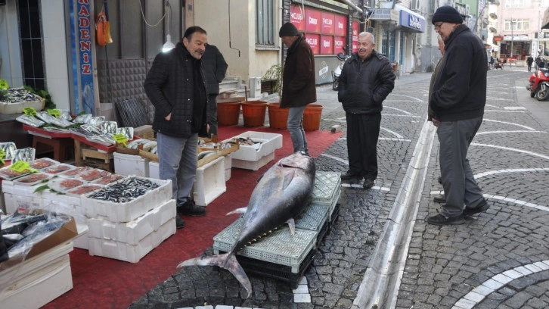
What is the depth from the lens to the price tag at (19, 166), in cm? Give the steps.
Edge pixels: (10, 165), (29, 170)
True size across the view ≈ 20.8 cm
Size in the image = √((29 − 10)² + (170 − 165)²) = 20 px
Focal length ≈ 470 px
Distance = focal length × true size ÷ size in the image = 470 × 20.8 ÷ 20 = 488.8 cm
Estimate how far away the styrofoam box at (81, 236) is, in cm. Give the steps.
Edge pixels: (81, 224), (81, 248)
True size across the view ≈ 22.7 cm
Size in the image = 248 − 224 = 24 px
Distance = focal length × true size ÷ size in the image = 470 × 22.7 ÷ 24 = 444.5 cm
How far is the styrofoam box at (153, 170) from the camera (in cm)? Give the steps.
Edge pixels: (153, 161), (153, 178)
True size across the view ≈ 20.6 cm
Size in the image = 178 − 161 = 17 px
Distance = focal length × true size ÷ size in the image = 470 × 20.6 ÷ 17 = 569.5 cm
